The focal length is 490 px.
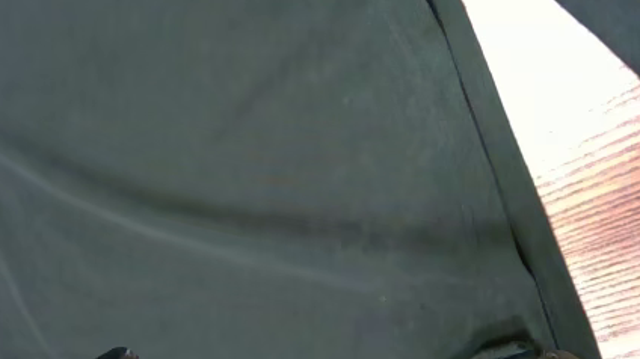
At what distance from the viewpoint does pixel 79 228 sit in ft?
1.11

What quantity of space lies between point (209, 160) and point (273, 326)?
0.10 metres

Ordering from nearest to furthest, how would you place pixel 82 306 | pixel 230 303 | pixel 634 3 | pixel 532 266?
pixel 634 3
pixel 532 266
pixel 230 303
pixel 82 306

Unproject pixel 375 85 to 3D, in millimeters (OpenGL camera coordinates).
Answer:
(26, 44, -228)

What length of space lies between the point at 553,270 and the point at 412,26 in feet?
0.40

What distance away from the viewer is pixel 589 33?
0.610 ft

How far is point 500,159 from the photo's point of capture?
20.8 centimetres

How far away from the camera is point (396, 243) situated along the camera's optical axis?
23.6cm

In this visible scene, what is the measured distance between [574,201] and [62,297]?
34.6 cm

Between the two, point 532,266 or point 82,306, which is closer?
point 532,266

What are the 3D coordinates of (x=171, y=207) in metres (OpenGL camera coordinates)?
(-0.089, -0.017, -0.298)

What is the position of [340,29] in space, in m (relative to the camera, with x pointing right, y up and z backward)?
(0.010, 0.070, -0.231)

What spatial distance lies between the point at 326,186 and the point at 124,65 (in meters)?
0.15

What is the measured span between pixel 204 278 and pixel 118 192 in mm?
81

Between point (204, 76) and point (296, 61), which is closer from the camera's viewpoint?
point (296, 61)

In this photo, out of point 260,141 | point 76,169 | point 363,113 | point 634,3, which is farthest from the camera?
point 76,169

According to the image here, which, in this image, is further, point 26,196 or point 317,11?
point 26,196

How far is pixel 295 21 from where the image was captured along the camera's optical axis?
0.24 meters

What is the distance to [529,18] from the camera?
0.638 ft

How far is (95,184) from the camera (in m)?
0.33

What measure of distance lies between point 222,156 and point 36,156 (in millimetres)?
161

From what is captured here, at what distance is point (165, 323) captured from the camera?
31.8 cm

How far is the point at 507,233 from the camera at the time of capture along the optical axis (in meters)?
0.21
